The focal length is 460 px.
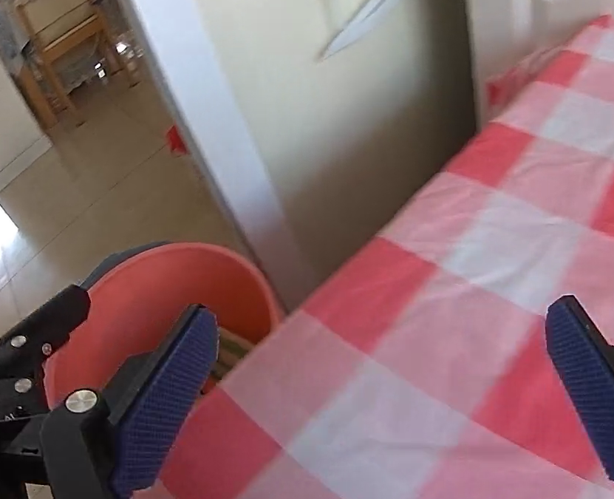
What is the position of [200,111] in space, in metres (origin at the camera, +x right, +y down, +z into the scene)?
(-0.091, -0.111, 0.359)

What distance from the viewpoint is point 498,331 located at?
18.3 centimetres

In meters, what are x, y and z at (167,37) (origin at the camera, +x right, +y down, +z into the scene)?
(-0.112, -0.155, 0.307)

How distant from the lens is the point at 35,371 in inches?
5.72

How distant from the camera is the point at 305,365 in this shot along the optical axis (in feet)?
0.679

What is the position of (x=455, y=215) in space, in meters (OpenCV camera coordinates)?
(0.078, -0.017, 0.230)

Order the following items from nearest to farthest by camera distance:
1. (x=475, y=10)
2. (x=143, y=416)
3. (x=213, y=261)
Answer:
(x=143, y=416), (x=213, y=261), (x=475, y=10)

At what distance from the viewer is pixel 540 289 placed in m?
0.187

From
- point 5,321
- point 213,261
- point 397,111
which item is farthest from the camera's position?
point 5,321

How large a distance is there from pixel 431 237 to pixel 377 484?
12.6cm

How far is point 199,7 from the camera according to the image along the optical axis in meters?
0.337

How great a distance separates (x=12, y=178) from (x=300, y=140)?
6.868 ft

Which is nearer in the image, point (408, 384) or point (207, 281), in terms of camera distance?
point (408, 384)

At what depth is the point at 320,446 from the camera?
0.180 meters

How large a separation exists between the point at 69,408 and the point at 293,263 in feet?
1.460

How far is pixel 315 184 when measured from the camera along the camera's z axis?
542 millimetres

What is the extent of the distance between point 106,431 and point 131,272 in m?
0.338

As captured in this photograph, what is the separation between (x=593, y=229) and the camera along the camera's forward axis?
0.194 metres

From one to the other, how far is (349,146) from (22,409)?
0.488m

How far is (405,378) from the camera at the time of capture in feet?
0.610

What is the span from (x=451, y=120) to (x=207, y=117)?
17.59 inches

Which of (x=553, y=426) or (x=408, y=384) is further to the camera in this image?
(x=408, y=384)

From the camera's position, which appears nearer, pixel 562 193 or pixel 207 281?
pixel 562 193
